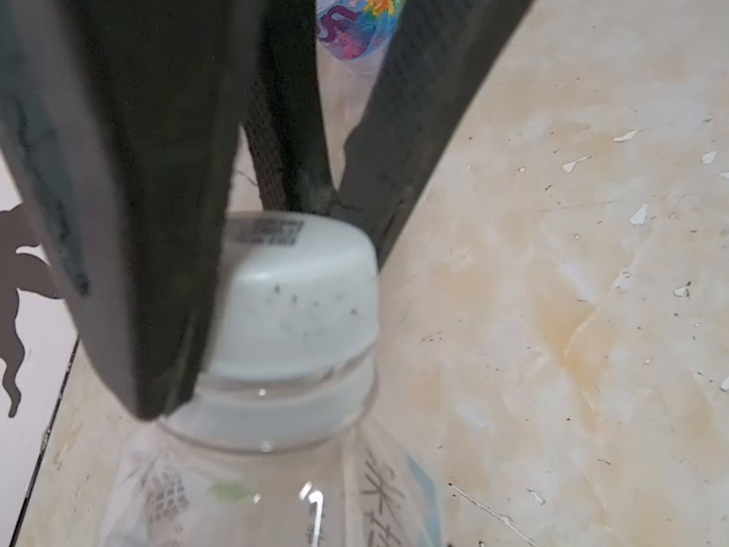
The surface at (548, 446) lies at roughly 28.6 cm from the camera.
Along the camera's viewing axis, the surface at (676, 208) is 28.9 cm out.
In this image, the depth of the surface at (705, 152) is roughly 29.1 cm.
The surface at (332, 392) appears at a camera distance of 7.3 cm.
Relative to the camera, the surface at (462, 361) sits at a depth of 32.0 cm.
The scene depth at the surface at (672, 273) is 28.2 cm.
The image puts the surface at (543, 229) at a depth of 31.8 cm.
